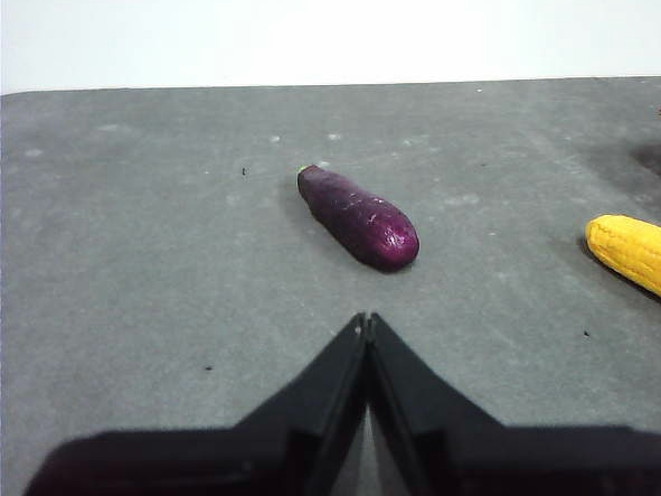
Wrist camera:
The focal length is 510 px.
Along the tool's pointing axis, how far past the tip is the purple eggplant? Use a full sentence.
=> Moving straight along its axis, the tool tip reaches the level of the purple eggplant after 21.2cm.
how far sideways is the purple eggplant from the tool tip
Use a full sentence.
=> The arm's lateral step to align the jaws with the purple eggplant is 0.5cm to the left.
